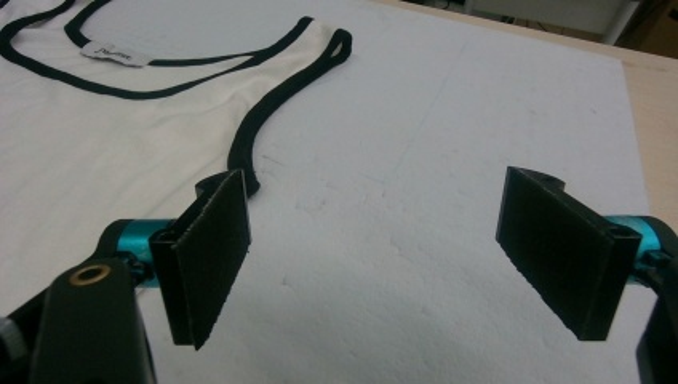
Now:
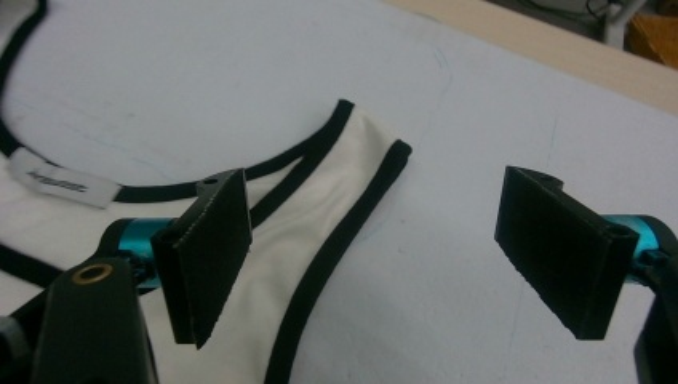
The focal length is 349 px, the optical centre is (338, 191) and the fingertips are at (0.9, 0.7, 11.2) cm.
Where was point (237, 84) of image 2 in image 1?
[234, 17]
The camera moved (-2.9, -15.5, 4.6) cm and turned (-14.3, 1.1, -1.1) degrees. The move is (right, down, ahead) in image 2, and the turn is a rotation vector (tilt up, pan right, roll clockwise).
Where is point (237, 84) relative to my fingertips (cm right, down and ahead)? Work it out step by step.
Match in image 1: (234, 17)
Lens distortion: small
Without the rotation = (234, 17) rotated by (14.3, -1.1, 1.1) degrees = (212, -115)
Disparity in y = -115 - 84 = -199 px
Pixels from centre = -115 - 191 = -306 px
Depth = (focal length * move down - pixels from centre * move ahead) / disparity = (349 * (-15.5) - (-306) * 4.6) / (-199) = (-5409.5 - (-1407.6)) / (-199) = -4001.9 / (-199) = 20.1 cm
Right of the camera = (x - centre x) * depth / focal length = (237 - 338) * 20.1 / 349 = -5.8 cm
Down from the camera = (y - centre y) * depth / focal length = (84 - 191) * 20.1 / 349 = -6.2 cm
From the fingertips = (right, down, depth) - fingertips = (-5.8, -6.2, 20.1) - (0.9, 0.7, 11.2) = (-6.7, -6.9, 8.9) cm
If I closed now, would that point be between the fingertips? no
